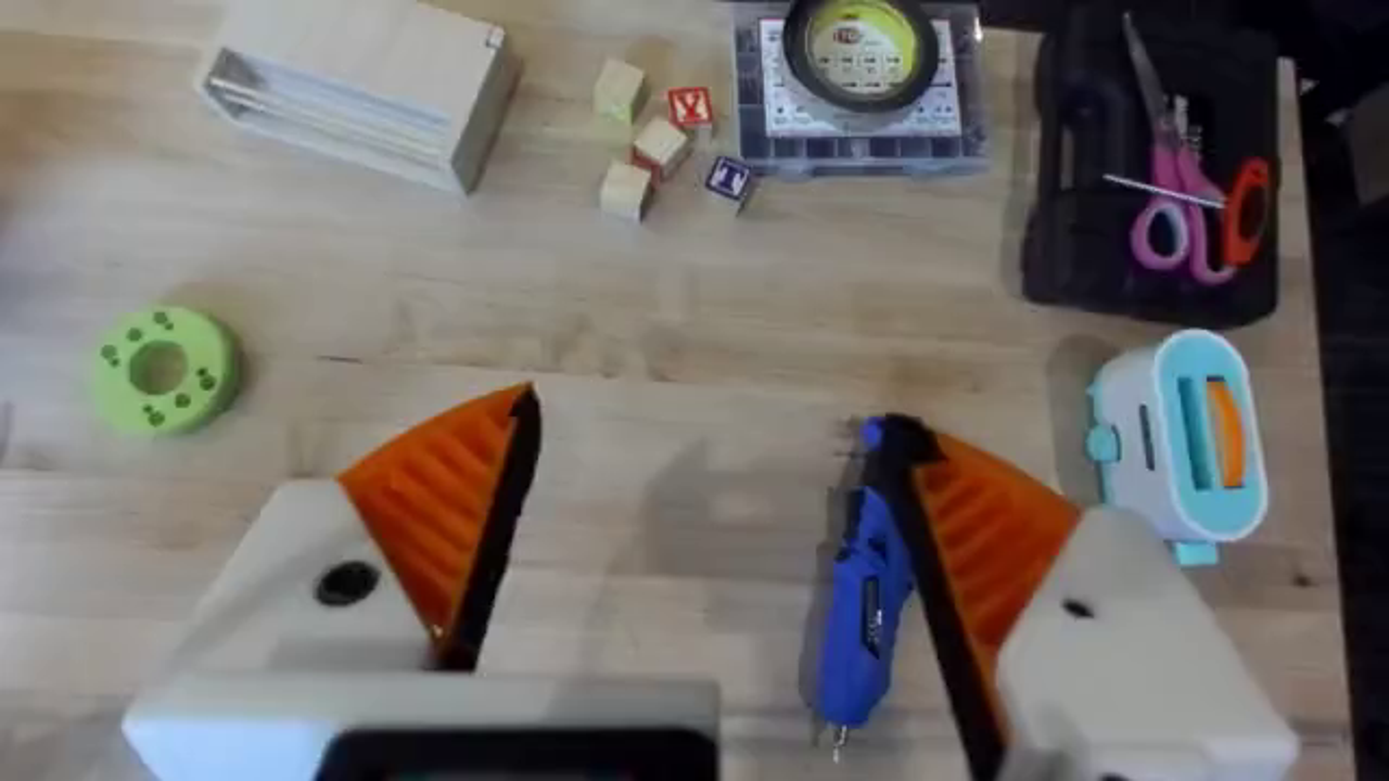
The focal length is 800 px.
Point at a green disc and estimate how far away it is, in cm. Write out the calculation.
Position in the image: (166, 376)
Edge pixels: (94, 370), (237, 370)
Span in pixels = 237 − 94 = 143 px
Actual span ≈ 9.0 cm
Distance from the camera = focal length × actual span / span in pixels = 800 × 9.0 / 143 = 50.3 cm
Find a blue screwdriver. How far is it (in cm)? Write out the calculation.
Position in the image: (871, 560)
Edge pixels: (851, 727), (884, 500)
Span in pixels = √((884 − 851)² + (727 − 500)²) = 229 px
Actual span ≈ 14.6 cm
Distance from the camera = focal length × actual span / span in pixels = 800 × 14.6 / 229 = 51.0 cm
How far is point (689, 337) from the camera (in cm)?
58.2
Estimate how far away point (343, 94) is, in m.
0.55
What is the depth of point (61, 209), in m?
0.56
